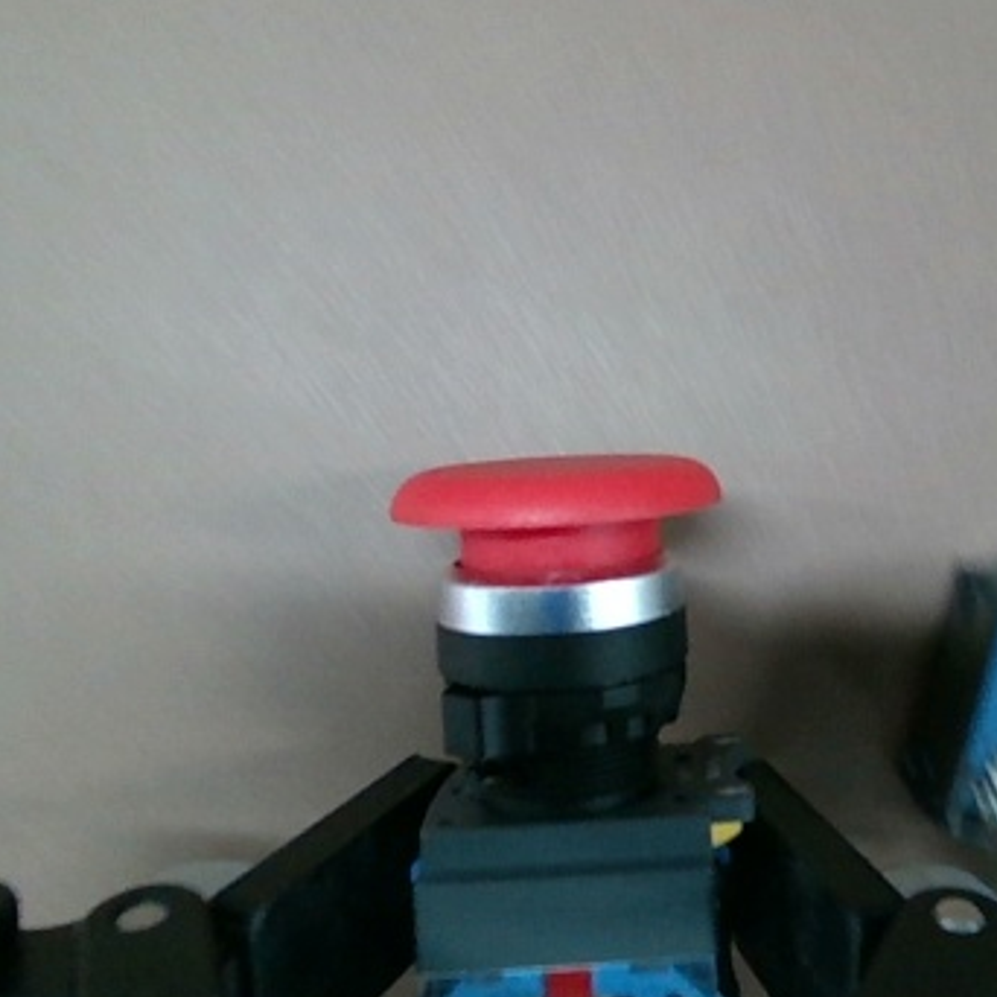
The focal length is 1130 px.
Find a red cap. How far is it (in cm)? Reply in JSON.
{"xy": [549, 520], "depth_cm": 12.6}
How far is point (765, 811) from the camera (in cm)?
13.4
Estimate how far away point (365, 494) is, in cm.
16.6
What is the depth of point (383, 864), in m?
0.129
